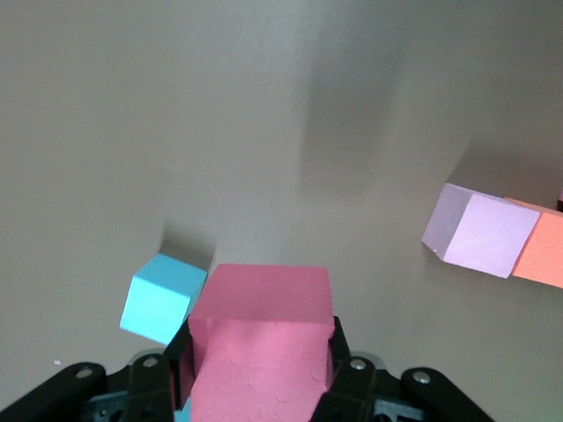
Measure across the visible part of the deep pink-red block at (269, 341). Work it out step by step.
Physical span ≈ 5.3 cm
Endpoints: (194, 343), (327, 341)
Span in the image = sqrt((327 - 194)^2 + (343 - 341)^2) = 133 px
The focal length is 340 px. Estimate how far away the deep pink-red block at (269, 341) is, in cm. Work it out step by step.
Depth = focal length * physical span / span in the image = 340 * 5.3 / 133 = 13.5 cm
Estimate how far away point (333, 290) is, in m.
0.375
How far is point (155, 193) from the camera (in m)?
0.361
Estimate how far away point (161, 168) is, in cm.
35.3
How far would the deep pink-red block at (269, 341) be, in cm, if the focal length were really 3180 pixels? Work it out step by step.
Depth = focal length * physical span / span in the image = 3180 * 5.3 / 133 = 126.7 cm
